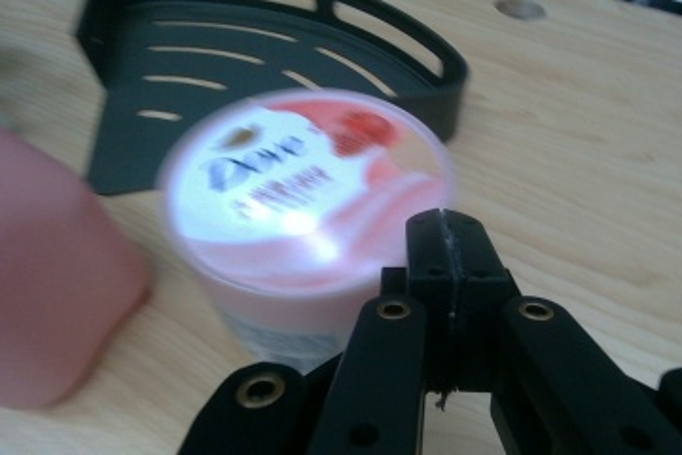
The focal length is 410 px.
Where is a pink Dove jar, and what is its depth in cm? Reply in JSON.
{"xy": [300, 175], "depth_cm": 13.3}
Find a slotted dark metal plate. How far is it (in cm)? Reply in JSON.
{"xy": [186, 55], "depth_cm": 30.5}
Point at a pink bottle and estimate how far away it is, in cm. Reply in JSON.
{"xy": [72, 270], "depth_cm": 14.1}
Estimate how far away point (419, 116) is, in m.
0.250
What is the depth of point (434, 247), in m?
0.091
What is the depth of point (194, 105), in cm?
26.9
